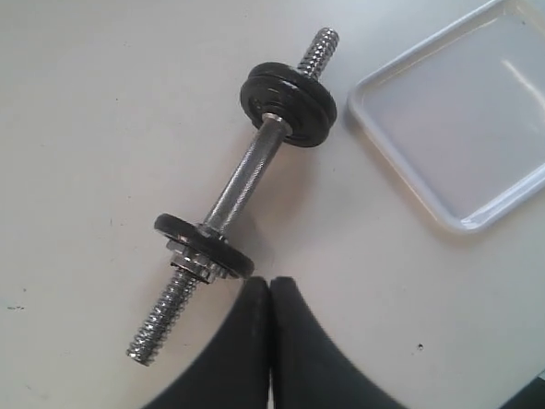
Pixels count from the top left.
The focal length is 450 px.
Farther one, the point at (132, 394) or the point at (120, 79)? It's the point at (120, 79).
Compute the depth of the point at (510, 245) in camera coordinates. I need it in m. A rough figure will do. Roughly 0.44 m from the viewpoint.
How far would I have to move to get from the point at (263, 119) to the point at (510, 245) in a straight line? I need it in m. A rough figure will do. That's roughly 0.26 m.
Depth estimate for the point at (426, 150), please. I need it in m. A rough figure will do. I'd say 0.46 m.
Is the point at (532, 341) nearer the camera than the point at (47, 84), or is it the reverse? The point at (532, 341) is closer to the camera.
